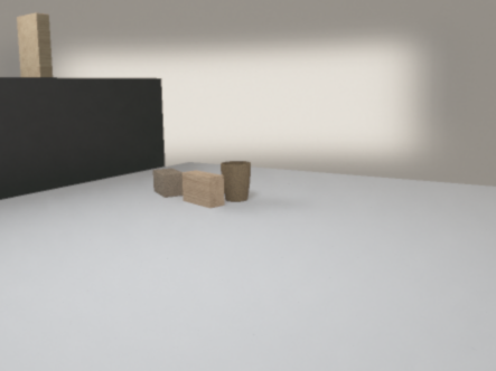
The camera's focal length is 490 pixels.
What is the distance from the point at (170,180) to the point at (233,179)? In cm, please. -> 14.5
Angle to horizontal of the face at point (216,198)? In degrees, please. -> 90
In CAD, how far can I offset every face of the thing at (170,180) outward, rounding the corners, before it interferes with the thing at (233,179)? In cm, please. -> 8.9
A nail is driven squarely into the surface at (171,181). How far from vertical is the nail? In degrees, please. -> 90
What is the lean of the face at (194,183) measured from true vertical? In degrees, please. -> 0
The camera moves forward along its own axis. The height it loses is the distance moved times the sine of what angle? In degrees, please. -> 11
